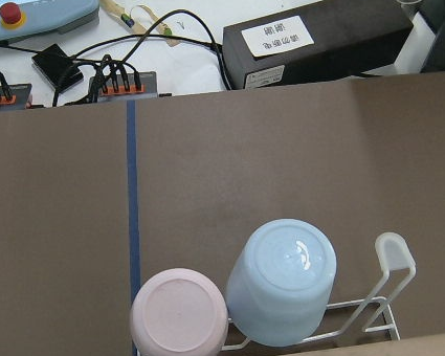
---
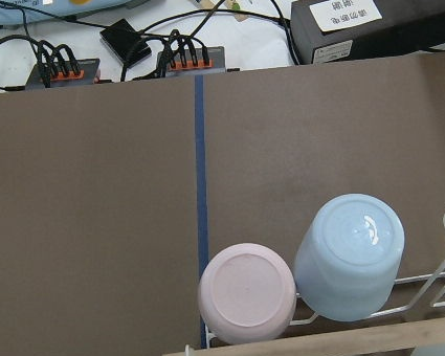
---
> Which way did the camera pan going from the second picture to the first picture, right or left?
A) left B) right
B
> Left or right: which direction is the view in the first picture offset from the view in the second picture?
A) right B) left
A
